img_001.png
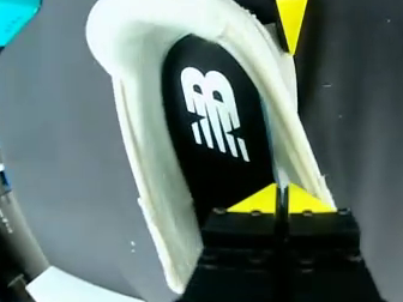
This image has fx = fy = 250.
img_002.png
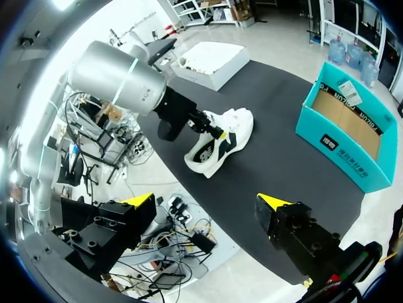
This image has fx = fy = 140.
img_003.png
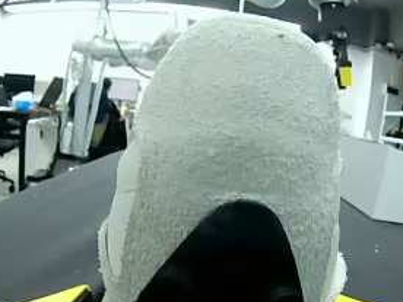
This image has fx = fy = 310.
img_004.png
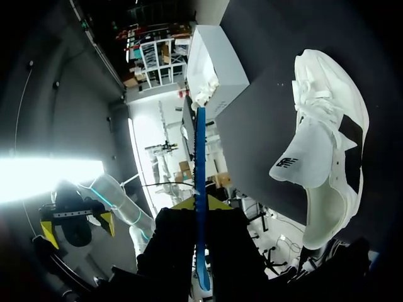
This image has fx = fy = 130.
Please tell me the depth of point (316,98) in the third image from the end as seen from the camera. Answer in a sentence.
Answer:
The z-distance from the camera to point (316,98) in the third image from the end is 0.408m.
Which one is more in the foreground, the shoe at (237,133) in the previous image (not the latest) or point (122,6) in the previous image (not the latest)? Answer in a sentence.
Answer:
Of the shoe at (237,133) in the previous image (not the latest) and point (122,6) in the previous image (not the latest), the camera is closer to the shoe at (237,133) in the previous image (not the latest).
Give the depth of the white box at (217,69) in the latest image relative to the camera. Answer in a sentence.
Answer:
The white box at (217,69) in the latest image is at a depth of 0.321m.
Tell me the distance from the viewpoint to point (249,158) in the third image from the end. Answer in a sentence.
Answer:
Measured from the camera, point (249,158) in the third image from the end is 0.459m away.
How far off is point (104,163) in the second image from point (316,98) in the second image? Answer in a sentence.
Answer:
The segment joining point (316,98) in the second image and point (104,163) in the second image has a length of 2.328m.
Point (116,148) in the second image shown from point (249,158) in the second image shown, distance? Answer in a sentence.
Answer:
The Euclidean distance from point (116,148) in the second image shown to point (249,158) in the second image shown measures 1.927m.
